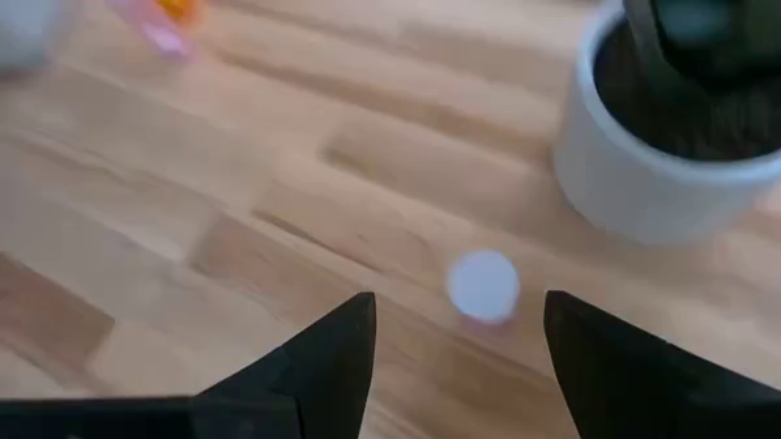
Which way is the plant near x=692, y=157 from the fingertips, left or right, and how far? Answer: About 8.7 centimetres right, I think.
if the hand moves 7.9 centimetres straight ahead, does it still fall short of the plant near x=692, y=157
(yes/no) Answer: No
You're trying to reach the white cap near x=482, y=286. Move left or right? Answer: My answer: right.
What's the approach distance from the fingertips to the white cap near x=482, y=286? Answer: Something like 10.1 centimetres.
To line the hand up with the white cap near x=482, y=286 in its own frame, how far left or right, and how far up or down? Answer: Move 1.9 centimetres right and 4.6 centimetres down.
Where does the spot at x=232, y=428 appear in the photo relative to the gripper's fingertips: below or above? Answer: The spot at x=232, y=428 appears below the gripper's fingertips in the photo.
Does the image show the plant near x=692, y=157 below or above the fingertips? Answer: In the image, the plant near x=692, y=157 is above the fingertips.
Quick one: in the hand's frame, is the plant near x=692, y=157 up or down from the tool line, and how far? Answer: Move the gripper 2.9 centimetres up.
